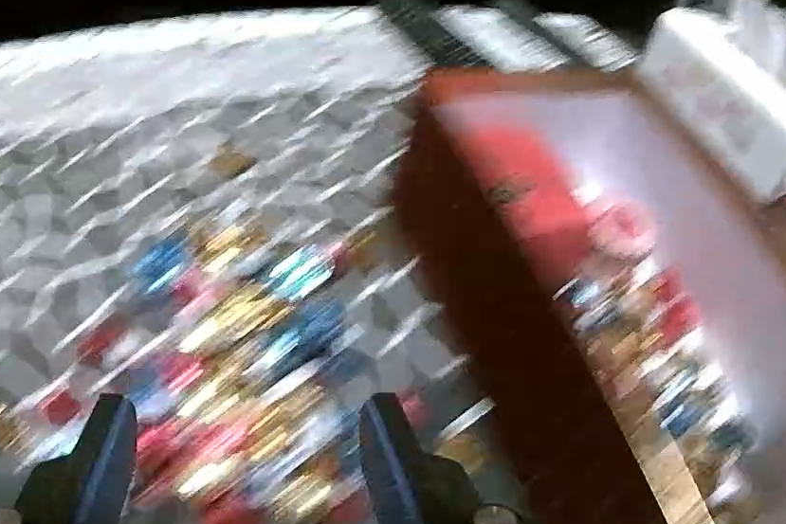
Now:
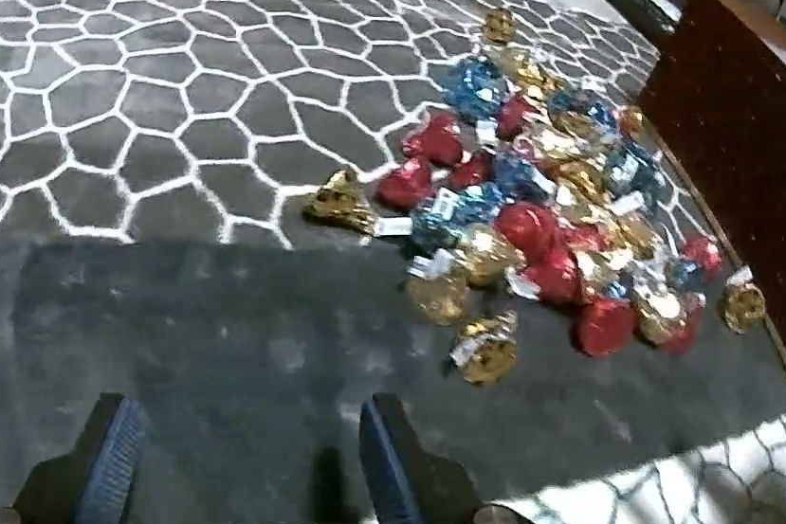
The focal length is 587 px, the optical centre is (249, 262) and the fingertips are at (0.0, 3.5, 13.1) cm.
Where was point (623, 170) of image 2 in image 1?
[270, 355]
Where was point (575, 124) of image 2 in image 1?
[245, 299]
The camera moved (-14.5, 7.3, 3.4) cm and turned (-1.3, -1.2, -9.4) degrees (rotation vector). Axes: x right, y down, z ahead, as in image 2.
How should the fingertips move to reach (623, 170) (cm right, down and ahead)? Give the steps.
Same point in image 1: (270, 355)
Lens distortion: too large to triangulate
Depth ≈ 20.2 cm
Right of the camera ≈ 15.2 cm
Down from the camera ≈ -3.8 cm
From the fingertips = (right, down, depth) − fingertips = (15.2, -3.8, 20.2) − (0.0, 3.5, 13.1) = (15.2, -7.3, 7.1) cm
Between the fingers? no
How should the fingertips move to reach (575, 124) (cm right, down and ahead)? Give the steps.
Same point in image 1: (245, 299)
Lens distortion: too large to triangulate
Depth ≈ 22.0 cm
Right of the camera ≈ 14.0 cm
Down from the camera ≈ -6.0 cm
From the fingertips = (right, down, depth) − fingertips = (14.0, -6.0, 22.0) − (0.0, 3.5, 13.1) = (14.0, -9.5, 8.9) cm
Between the fingers? no
